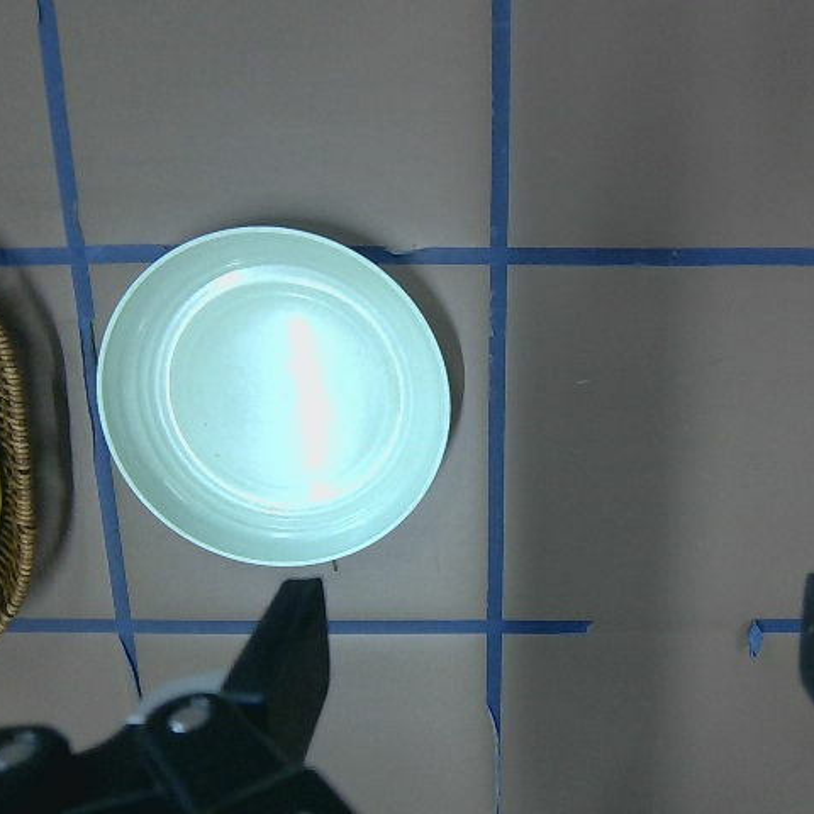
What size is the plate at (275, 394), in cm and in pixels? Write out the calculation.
True size: about 19.7 cm
Edges: (99, 396), (448, 396)
Apparent size = 448 - 99 = 349 px
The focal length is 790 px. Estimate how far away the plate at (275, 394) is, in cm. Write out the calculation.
Depth = focal length * true size / apparent size = 790 * 19.7 / 349 = 44.6 cm
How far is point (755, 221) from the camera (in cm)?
44.9
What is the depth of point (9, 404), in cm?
43.8
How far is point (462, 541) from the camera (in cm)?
49.9
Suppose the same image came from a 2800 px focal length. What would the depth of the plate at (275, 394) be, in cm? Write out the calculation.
Depth = focal length * true size / apparent size = 2800 * 19.7 / 349 = 158.1 cm
